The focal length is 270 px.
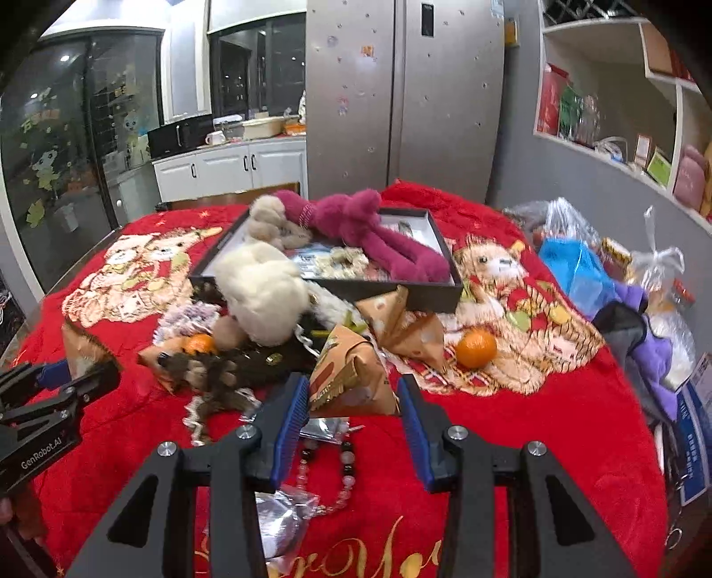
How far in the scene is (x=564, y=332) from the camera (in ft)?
0.857

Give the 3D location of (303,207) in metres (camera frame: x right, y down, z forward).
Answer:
(-0.068, -0.143, 0.369)

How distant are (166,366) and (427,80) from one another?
1324 millimetres

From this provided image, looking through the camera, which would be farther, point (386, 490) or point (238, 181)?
point (238, 181)

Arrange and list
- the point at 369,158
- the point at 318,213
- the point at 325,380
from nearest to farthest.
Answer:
the point at 325,380 < the point at 318,213 < the point at 369,158

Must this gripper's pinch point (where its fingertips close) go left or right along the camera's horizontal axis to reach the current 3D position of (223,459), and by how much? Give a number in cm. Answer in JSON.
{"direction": "left", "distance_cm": 3.6}

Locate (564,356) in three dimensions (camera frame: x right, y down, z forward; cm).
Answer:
(24.6, 5.6, 23.9)

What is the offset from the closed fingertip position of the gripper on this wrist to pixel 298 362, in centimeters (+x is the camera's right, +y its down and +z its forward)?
(-4.5, 1.0, 9.7)

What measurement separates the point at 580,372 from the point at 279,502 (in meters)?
0.321

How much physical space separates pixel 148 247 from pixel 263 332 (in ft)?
1.391

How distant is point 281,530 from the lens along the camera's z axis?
12.7 cm

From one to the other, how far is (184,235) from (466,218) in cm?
55.4

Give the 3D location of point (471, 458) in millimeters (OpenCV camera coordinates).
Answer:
(33, 41, 61)

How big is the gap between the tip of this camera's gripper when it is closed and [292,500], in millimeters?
102

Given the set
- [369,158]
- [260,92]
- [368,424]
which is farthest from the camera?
[260,92]

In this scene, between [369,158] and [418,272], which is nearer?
[418,272]

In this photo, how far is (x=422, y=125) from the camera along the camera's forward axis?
3.282 feet

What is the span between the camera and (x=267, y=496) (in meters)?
0.145

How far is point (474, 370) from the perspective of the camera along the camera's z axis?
0.236 m

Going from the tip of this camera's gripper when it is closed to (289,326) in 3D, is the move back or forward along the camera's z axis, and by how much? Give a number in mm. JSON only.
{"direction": "forward", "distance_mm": 78}

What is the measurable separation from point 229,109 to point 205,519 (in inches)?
99.49

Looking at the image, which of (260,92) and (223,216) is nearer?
(223,216)

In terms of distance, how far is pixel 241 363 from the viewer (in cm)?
20.3

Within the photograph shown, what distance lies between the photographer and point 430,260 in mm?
312

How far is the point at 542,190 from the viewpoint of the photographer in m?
0.777

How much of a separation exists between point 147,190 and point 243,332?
2404mm

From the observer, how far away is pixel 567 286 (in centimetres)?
29.7
